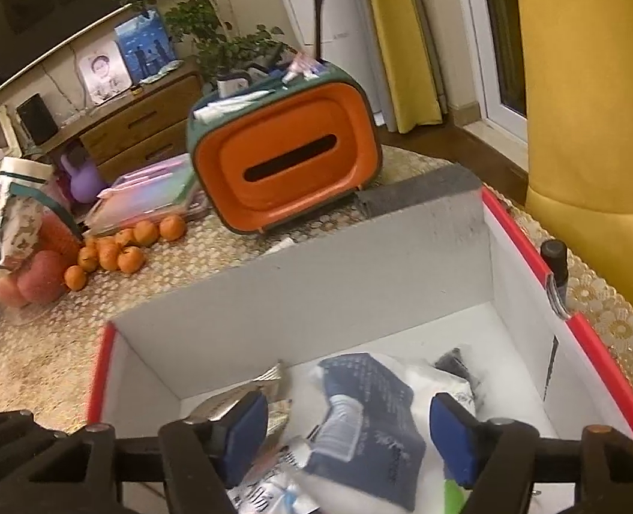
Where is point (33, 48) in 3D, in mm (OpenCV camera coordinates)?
(-1232, -924, 1492)

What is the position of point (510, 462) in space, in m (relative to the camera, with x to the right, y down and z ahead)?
(0.035, 0.037, 0.070)

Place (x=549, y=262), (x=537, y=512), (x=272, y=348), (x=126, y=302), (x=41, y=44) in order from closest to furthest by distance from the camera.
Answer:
(x=537, y=512) < (x=549, y=262) < (x=272, y=348) < (x=126, y=302) < (x=41, y=44)

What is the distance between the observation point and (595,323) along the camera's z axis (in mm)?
288

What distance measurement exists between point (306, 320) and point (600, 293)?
0.234 metres

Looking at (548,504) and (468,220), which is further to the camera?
(468,220)

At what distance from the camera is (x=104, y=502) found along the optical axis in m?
0.053

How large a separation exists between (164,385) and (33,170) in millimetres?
405

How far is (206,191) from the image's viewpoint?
44.2 centimetres

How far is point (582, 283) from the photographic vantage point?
1.044 ft

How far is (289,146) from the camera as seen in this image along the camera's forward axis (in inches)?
17.33

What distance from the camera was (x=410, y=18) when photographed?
4.408 ft

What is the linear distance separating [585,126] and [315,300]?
27.6cm

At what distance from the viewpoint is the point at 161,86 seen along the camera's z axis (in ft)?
4.978

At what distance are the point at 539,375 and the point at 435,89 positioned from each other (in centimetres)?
146.2

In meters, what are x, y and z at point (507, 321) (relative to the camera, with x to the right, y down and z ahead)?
(0.139, 0.046, 0.301)

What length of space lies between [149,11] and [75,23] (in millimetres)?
322

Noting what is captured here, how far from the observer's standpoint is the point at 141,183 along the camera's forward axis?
628 millimetres

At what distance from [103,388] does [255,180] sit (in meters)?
0.266

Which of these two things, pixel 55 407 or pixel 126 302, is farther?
pixel 126 302

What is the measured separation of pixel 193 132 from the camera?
1.469 ft

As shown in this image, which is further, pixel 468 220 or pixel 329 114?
pixel 329 114

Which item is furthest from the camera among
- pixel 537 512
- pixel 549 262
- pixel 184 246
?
pixel 184 246
